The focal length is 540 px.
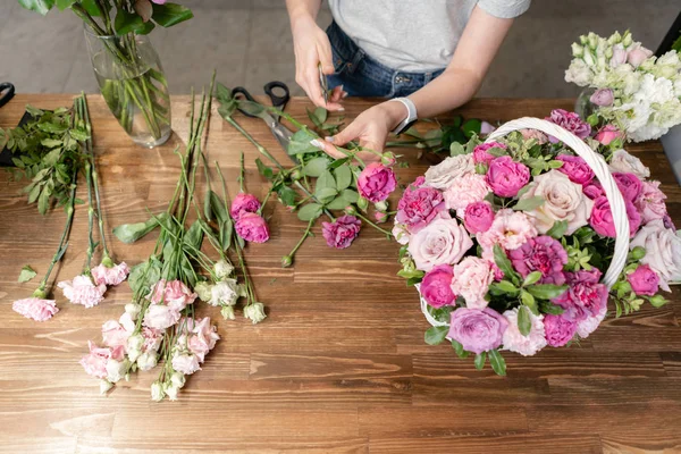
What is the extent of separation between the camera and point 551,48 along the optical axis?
2551mm

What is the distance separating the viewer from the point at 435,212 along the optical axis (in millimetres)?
728

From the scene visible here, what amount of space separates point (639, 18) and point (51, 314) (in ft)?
9.48

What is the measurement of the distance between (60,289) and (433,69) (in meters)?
0.93

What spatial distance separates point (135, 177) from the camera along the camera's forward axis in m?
1.08

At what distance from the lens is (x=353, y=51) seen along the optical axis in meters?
1.35

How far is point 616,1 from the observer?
108 inches

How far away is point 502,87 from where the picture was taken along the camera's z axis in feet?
7.86

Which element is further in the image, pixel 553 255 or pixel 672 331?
pixel 672 331

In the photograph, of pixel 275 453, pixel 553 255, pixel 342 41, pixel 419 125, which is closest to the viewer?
pixel 553 255

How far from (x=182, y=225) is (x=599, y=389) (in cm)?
77

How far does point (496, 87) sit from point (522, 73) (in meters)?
0.17

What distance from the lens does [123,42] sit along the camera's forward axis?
2.97 feet

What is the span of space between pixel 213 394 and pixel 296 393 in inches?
5.2

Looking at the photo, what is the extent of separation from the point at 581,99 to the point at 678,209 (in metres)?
0.29

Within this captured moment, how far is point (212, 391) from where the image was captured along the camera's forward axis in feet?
2.80

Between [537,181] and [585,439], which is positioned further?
[585,439]

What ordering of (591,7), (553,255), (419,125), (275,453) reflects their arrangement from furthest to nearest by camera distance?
1. (591,7)
2. (419,125)
3. (275,453)
4. (553,255)

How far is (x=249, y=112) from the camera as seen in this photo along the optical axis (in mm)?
1148

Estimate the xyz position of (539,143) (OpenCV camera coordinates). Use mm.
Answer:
(292, -122, 788)

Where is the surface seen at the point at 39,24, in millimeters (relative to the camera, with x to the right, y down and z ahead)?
(-1455, -978, 2596)

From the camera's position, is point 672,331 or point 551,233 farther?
point 672,331

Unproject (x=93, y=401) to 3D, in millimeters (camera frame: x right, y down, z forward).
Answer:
(-388, 274, 846)
